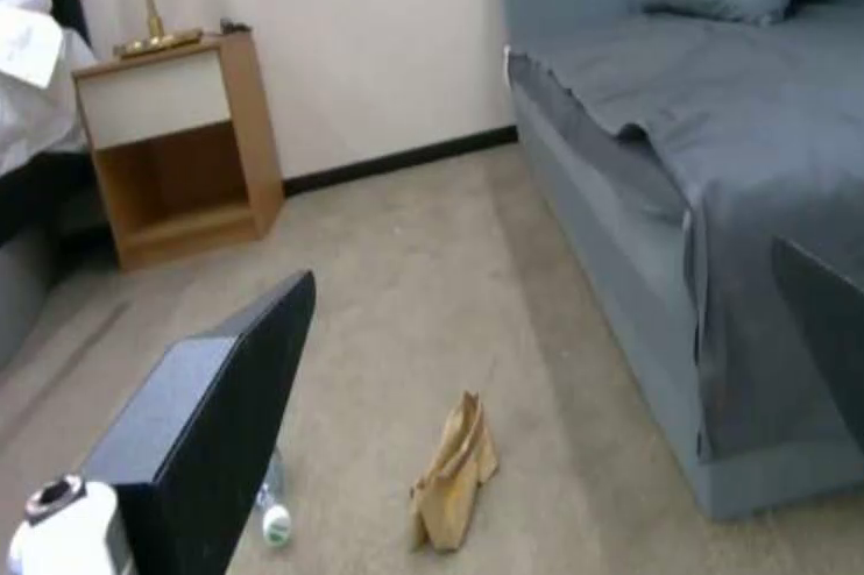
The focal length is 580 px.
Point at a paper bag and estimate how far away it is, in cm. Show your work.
Position in the image: (454, 480)
Endpoints: (430, 464), (481, 487)
Size in the image = sqrt((481 - 430)**2 + (487 - 464)**2) = 56 px
Physical size ~ 7.0 cm
Depth = focal length * physical size / size in the image = 580 * 7.0 / 56 = 72.5 cm
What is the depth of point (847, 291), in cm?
10.4
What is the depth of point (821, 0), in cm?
127.1
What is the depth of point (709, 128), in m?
0.635
